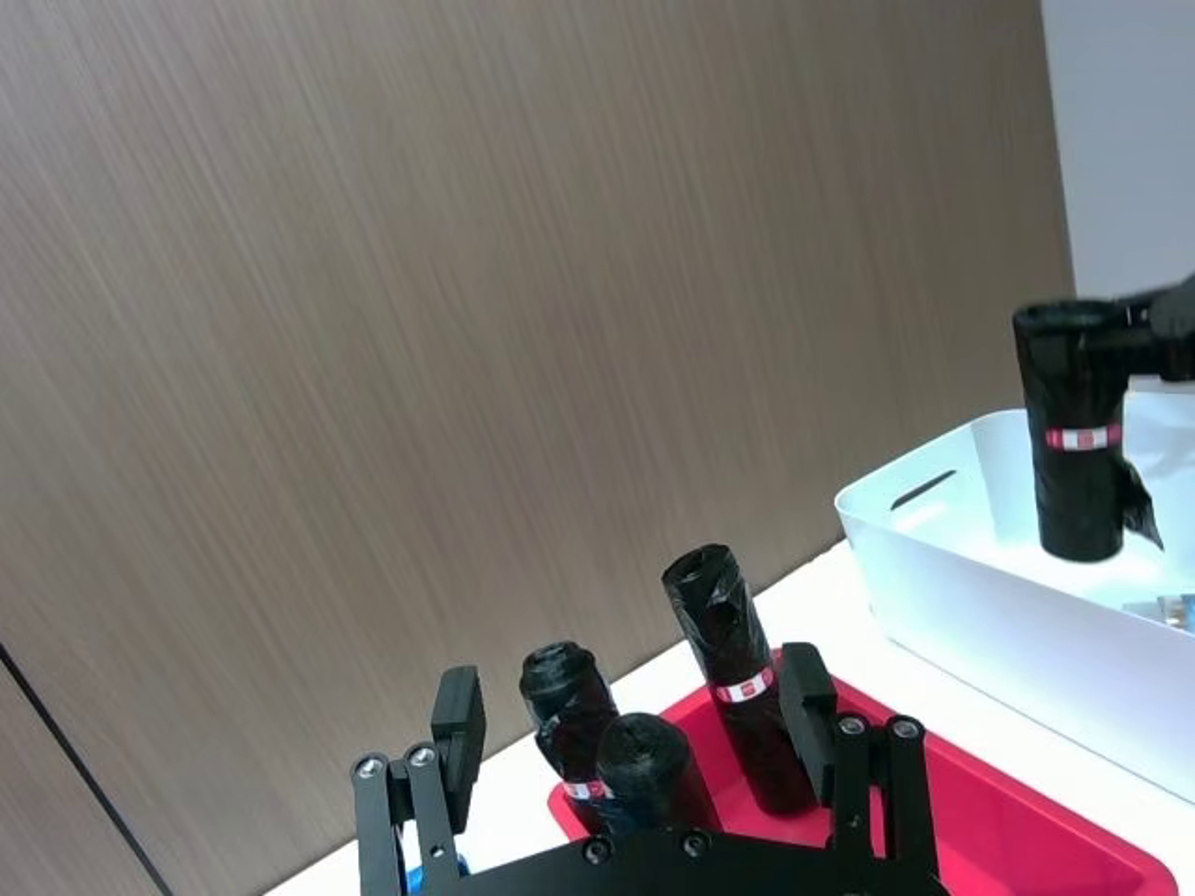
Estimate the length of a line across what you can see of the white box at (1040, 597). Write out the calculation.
Physical size ~ 19.8 cm
Edge pixels: (871, 597), (1154, 597)
Apparent size = 1154 - 871 = 283 px
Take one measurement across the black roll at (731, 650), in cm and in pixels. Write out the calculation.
Physical size ~ 16.3 cm
Edge pixels: (691, 551), (797, 810)
Apparent size = sqrt((797 - 691)**2 + (810 - 551)**2) = 280 px
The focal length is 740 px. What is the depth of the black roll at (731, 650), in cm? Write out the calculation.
Depth = focal length * physical size / apparent size = 740 * 16.3 / 280 = 43.1 cm
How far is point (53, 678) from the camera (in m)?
0.45
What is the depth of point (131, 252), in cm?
43.6
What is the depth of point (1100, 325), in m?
0.38
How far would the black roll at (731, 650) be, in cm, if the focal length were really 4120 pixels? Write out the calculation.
Depth = focal length * physical size / apparent size = 4120 * 16.3 / 280 = 239.8 cm
